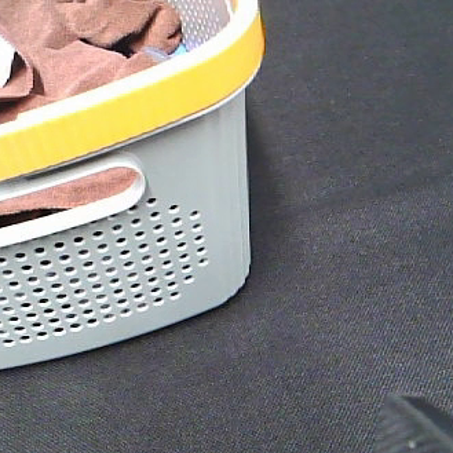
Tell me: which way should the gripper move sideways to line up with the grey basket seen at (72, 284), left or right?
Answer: Left.
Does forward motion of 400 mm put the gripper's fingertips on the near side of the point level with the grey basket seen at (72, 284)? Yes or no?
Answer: No.
